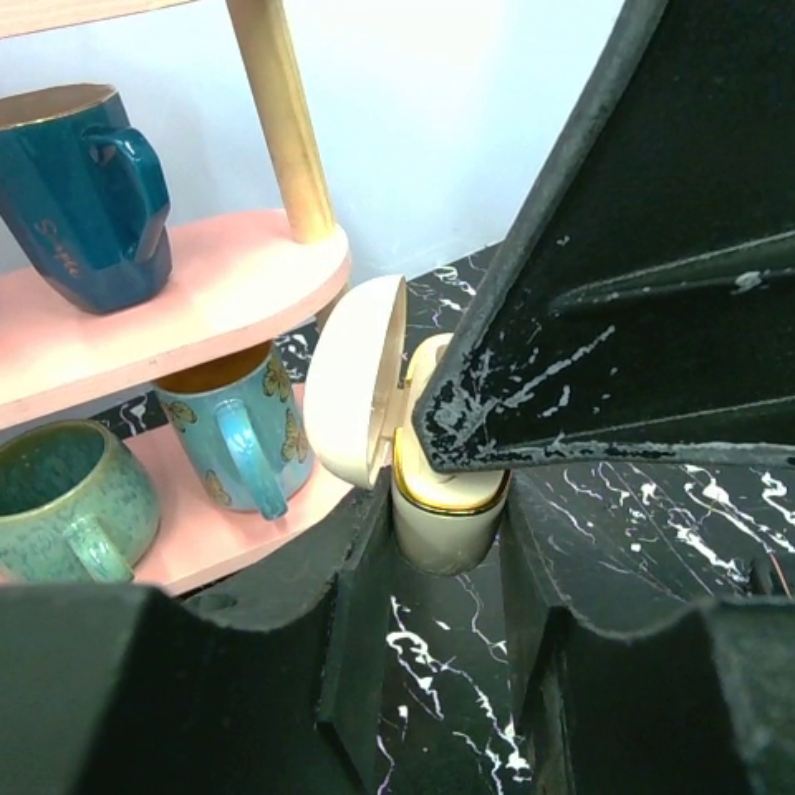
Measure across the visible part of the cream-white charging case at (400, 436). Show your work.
Actual size ≈ 5.9 cm
Edges: (342, 299), (457, 572)
Size in the image = √((457 − 342)² + (572 − 299)²) = 296 px
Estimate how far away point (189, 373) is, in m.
0.41
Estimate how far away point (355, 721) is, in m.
0.08
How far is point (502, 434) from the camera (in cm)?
9.9
